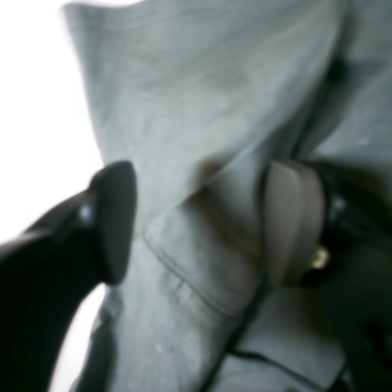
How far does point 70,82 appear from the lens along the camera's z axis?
20.0 centimetres

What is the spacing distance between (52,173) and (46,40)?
9.1 cm

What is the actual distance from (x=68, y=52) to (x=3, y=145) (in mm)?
98

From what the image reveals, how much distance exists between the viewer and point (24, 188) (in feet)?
0.778

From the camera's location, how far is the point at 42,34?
0.676ft

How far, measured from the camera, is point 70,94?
20.1cm

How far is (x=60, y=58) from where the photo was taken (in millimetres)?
201

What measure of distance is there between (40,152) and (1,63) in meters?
0.075

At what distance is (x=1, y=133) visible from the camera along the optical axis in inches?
9.44

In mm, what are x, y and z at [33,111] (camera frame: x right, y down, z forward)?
(-119, -62, 221)

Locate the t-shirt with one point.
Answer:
(203, 109)

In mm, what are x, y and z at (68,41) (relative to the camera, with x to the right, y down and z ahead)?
(-83, -101, 196)

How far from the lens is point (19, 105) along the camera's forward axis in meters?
0.226

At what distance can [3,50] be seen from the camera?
22.4 centimetres

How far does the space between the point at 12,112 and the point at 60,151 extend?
2.19 inches
